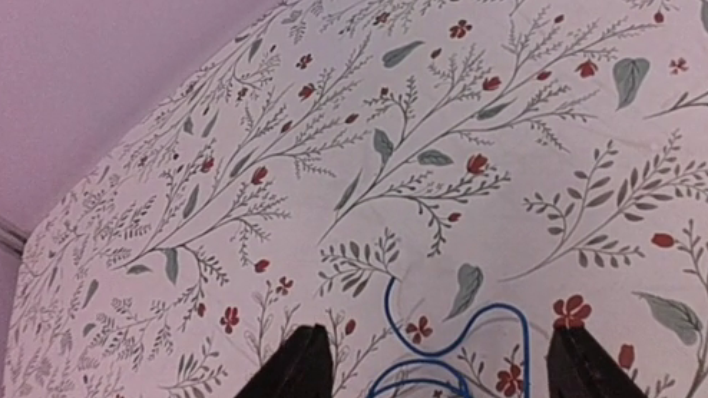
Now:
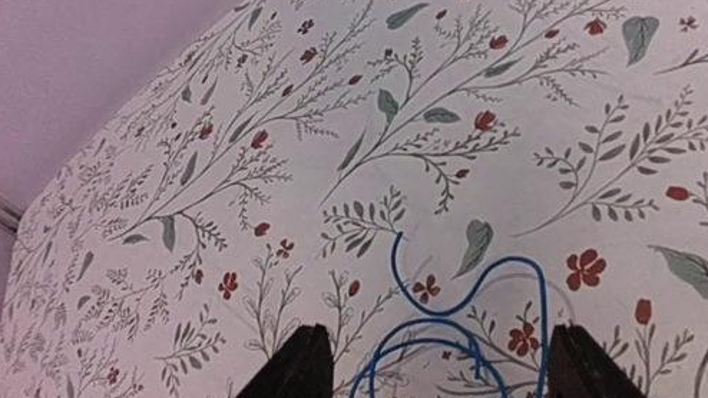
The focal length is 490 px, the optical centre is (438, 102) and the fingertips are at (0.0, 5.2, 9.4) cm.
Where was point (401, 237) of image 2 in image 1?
[395, 279]
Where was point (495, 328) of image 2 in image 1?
[484, 369]
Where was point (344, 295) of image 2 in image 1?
[341, 333]
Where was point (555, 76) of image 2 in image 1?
[546, 120]
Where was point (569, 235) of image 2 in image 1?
[556, 280]
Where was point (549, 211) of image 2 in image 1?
[538, 256]
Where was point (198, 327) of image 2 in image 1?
[201, 359]
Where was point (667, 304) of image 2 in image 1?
[649, 349]
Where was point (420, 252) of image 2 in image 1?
[413, 294]
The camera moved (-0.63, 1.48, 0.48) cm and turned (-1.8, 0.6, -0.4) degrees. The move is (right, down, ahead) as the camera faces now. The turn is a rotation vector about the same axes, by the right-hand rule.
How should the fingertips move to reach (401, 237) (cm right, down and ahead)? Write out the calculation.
In image 1: (395, 279)
Lens distortion: too large to triangulate
Estimated depth ~ 22.4 cm
Right of the camera ~ -1.7 cm
Down from the camera ~ 6.4 cm
Offset = (right, down, depth) - fingertips = (-1.7, 6.4, 22.4) - (0.0, 5.2, 9.4) = (-1.7, 1.2, 13.0) cm
Is that point where the fingertips would close? no
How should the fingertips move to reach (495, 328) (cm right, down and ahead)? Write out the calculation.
In image 1: (484, 369)
Lens distortion: too large to triangulate
Estimated depth ~ 17.8 cm
Right of the camera ~ 2.2 cm
Down from the camera ~ 8.9 cm
Offset = (right, down, depth) - fingertips = (2.2, 8.9, 17.8) - (0.0, 5.2, 9.4) = (2.2, 3.7, 8.4) cm
Is that point where the fingertips would close? no
